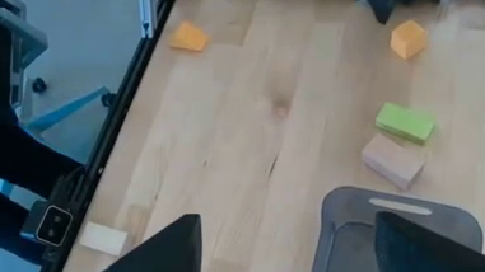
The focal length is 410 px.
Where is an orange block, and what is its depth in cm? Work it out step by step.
Position in the image: (410, 36)
Edge pixels: (396, 27), (419, 50)
Size in the image = √((419 − 396)² + (50 − 27)²) = 33 px
Physical size ≈ 4.2 cm
Distance from the camera = focal length × physical size ÷ size in the image = 410 × 4.2 ÷ 33 = 52.2 cm
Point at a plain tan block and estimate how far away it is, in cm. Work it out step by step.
Position in the image: (390, 159)
Edge pixels: (368, 144), (415, 176)
Size in the image = √((415 − 368)² + (176 − 144)²) = 57 px
Physical size ≈ 6.4 cm
Distance from the camera = focal length × physical size ÷ size in the image = 410 × 6.4 ÷ 57 = 46.0 cm
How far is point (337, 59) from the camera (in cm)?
55.2
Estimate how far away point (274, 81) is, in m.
0.561
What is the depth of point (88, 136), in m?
1.617
